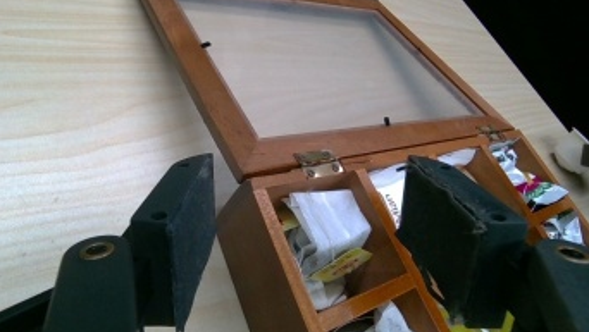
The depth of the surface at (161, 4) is 9.2 in.
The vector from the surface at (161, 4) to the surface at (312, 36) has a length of 5.6 in.
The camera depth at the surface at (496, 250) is 2.8 in.
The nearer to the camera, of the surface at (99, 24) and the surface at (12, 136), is the surface at (12, 136).
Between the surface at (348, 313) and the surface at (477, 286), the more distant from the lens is the surface at (348, 313).
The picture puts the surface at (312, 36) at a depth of 13.1 in.
